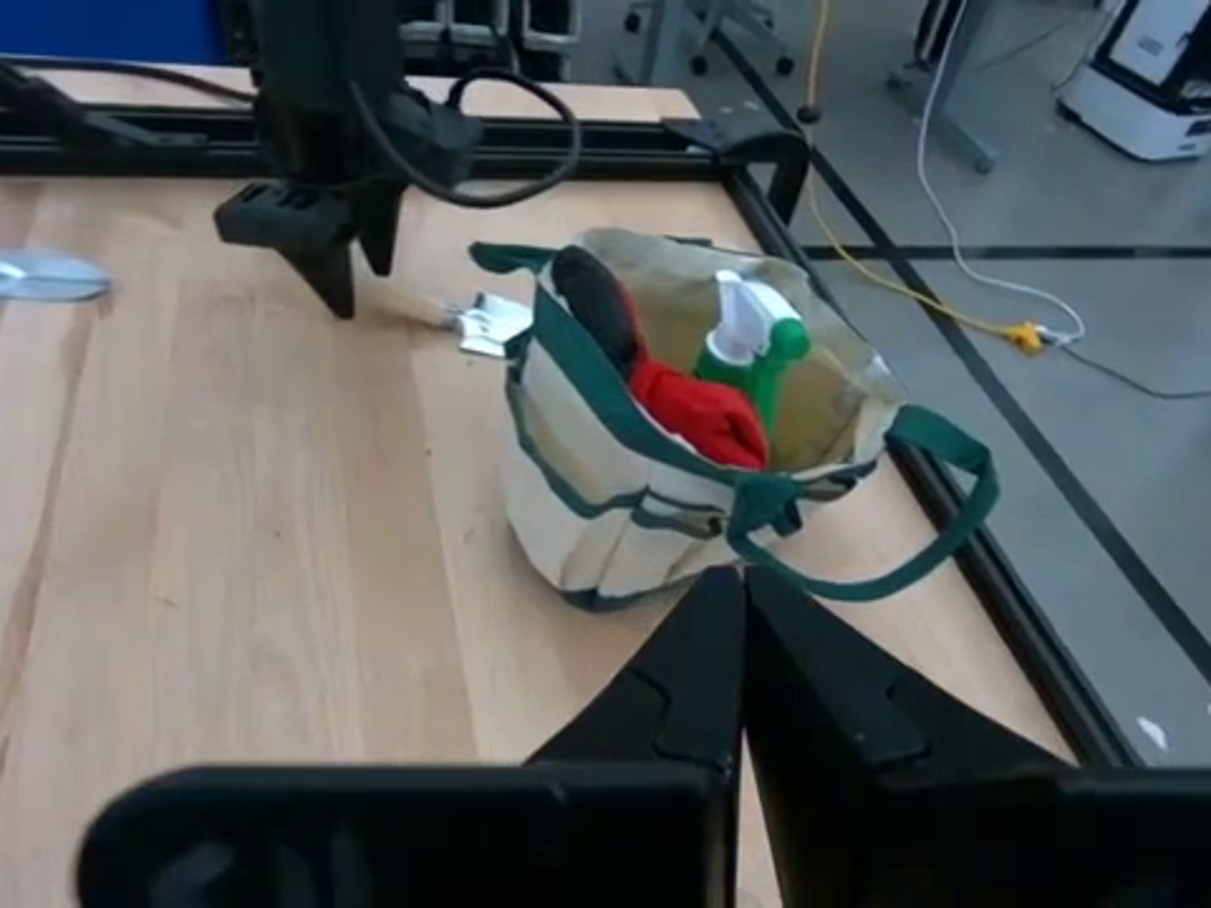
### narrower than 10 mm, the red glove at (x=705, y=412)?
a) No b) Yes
a

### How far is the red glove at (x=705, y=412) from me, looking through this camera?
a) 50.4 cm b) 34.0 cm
b

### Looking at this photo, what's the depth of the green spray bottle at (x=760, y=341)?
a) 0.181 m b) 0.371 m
b

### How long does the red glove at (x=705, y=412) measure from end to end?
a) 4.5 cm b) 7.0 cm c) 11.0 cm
b

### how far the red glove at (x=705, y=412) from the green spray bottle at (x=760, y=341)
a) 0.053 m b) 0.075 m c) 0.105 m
a

